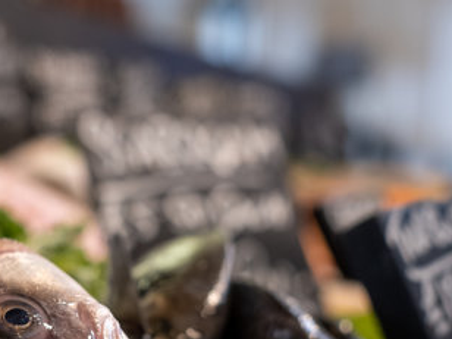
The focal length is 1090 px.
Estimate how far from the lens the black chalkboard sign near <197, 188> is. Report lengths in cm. 80.0 centimeters
